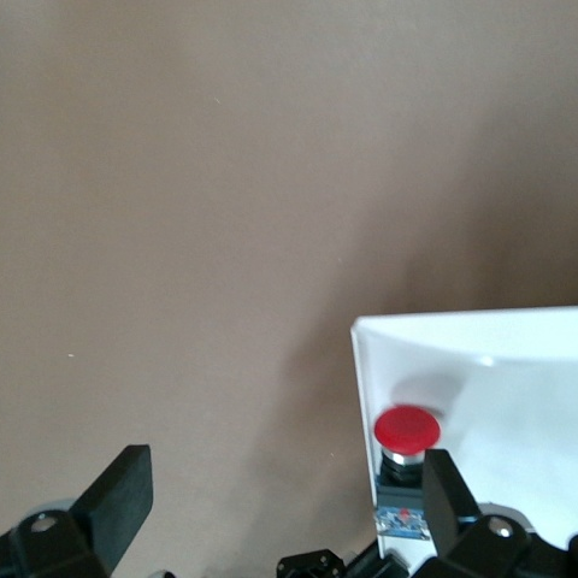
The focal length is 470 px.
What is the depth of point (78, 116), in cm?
40.6
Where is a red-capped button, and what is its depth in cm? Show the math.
Pixel: (406, 430)
Edge pixels: (375, 429), (440, 429)
Size in pixels = 440 - 375 = 65 px
Actual size ~ 3.5 cm
Distance from the camera = focal length * actual size / size in pixels = 470 * 3.5 / 65 = 25.3 cm
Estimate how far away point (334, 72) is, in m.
0.355
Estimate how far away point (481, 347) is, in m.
0.229
